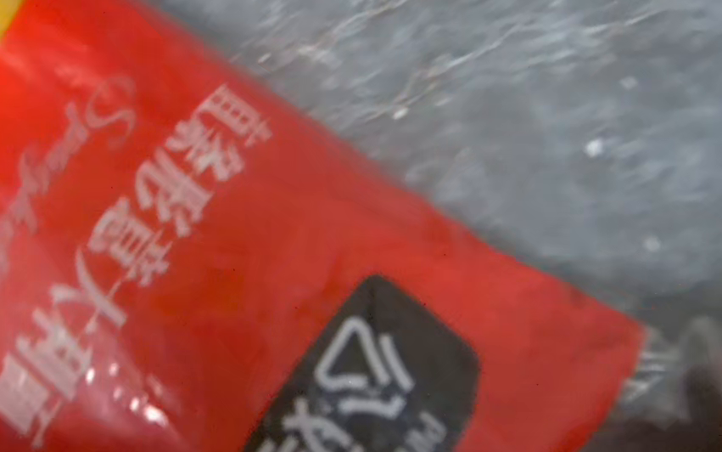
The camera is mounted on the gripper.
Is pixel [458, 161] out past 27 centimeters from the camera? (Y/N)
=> N
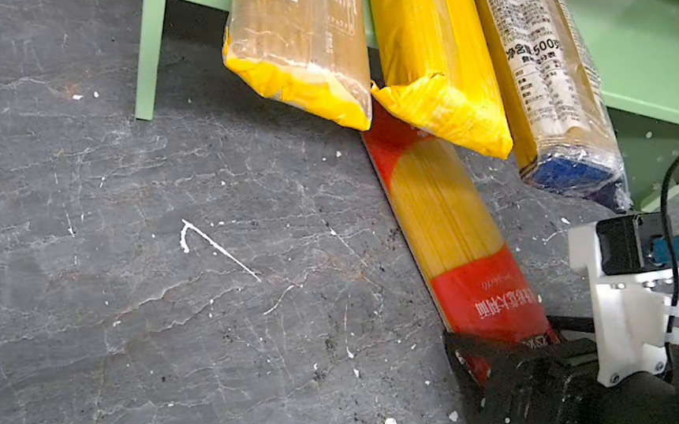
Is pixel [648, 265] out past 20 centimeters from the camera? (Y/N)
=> Y
